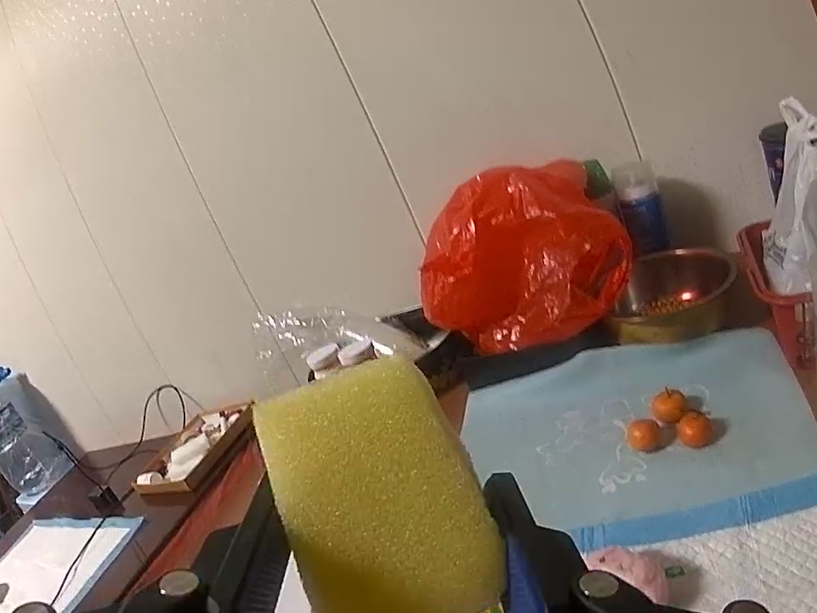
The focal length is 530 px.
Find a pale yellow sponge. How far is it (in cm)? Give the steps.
Location: (395, 542)
Edge pixels: (288, 539), (472, 471)
Size in the image = √((472 − 288)² + (539 − 471)²) = 196 px
Actual size ≈ 4.2 cm
Distance = focal length × actual size ÷ size in the image = 530 × 4.2 ÷ 196 = 11.4 cm
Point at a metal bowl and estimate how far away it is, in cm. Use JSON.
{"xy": [679, 312], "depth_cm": 51.6}
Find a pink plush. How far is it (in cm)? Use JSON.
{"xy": [650, 576], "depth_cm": 29.4}
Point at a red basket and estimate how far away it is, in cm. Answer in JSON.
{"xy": [792, 312], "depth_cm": 39.4}
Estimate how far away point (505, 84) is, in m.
0.716
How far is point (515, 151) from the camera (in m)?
0.763
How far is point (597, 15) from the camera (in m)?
0.616
